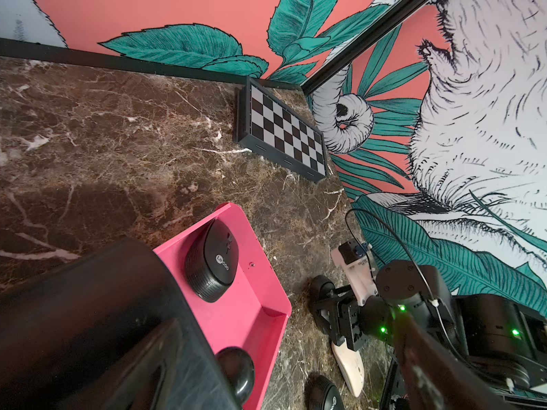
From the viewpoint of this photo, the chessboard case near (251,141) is 41.7 centimeters away.
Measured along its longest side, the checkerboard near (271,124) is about 24.4 centimeters.
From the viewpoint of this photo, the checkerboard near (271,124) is 45.7 centimeters away.
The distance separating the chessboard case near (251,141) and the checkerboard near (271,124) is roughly 6.7 centimeters.
